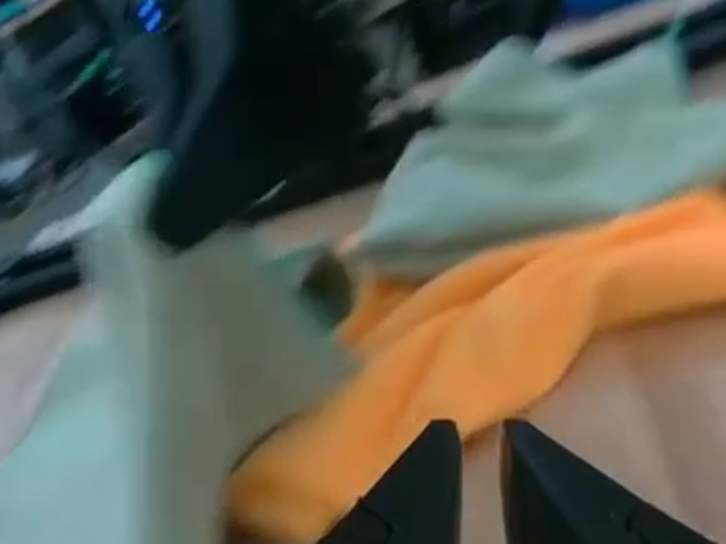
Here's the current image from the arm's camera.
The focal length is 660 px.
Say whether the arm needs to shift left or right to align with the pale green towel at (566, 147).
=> right
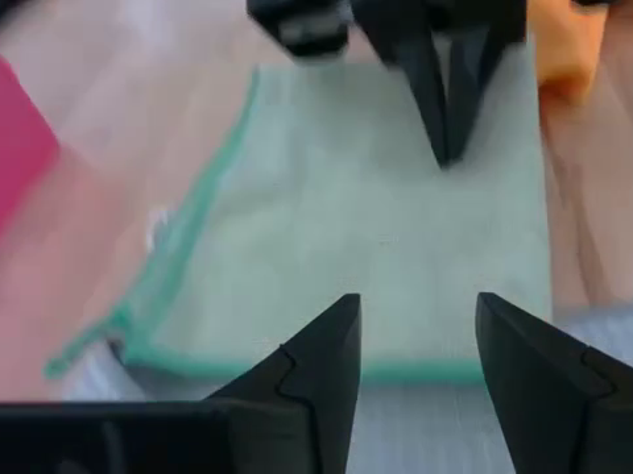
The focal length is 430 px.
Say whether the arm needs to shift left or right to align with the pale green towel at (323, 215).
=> left
